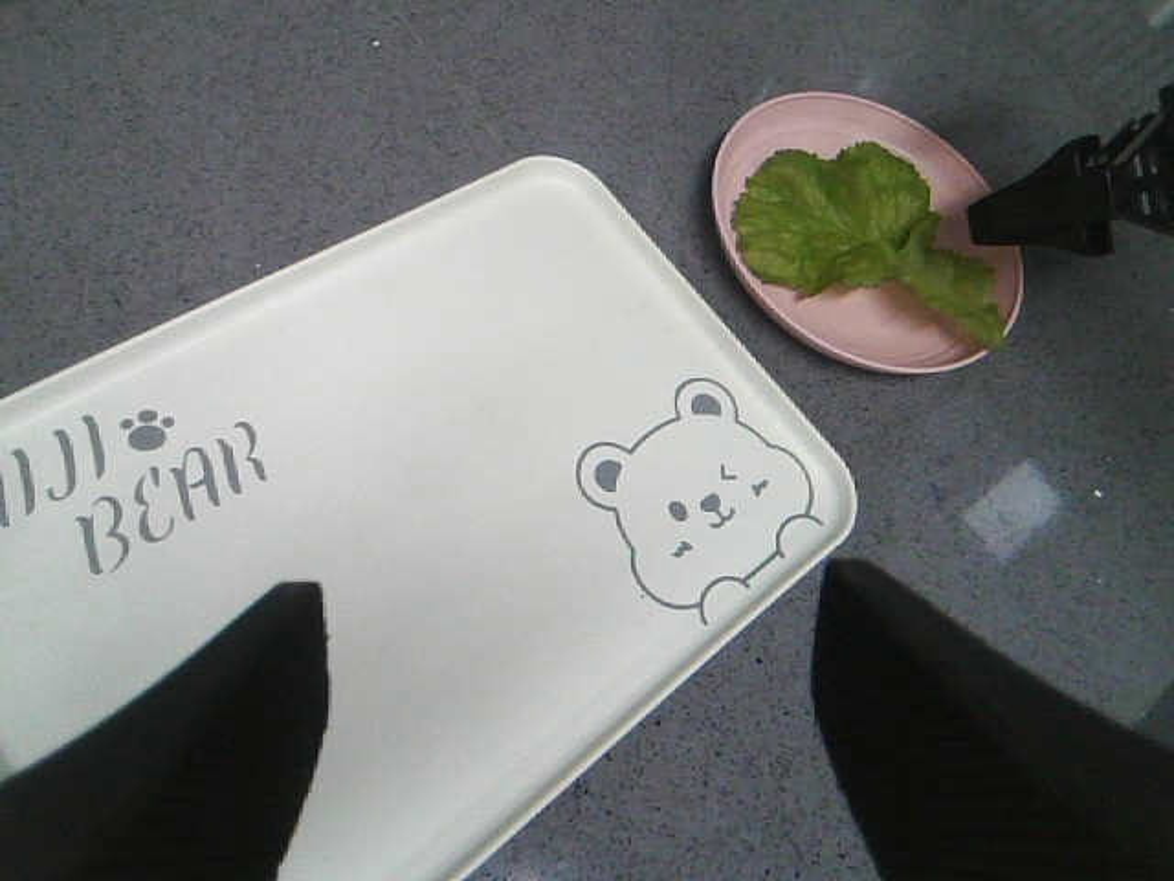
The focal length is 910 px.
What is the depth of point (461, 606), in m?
0.398
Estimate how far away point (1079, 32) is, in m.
0.718
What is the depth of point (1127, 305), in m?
0.594
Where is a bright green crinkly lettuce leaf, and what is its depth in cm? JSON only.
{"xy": [846, 219], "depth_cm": 53.0}
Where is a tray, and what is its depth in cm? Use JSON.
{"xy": [479, 421], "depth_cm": 44.0}
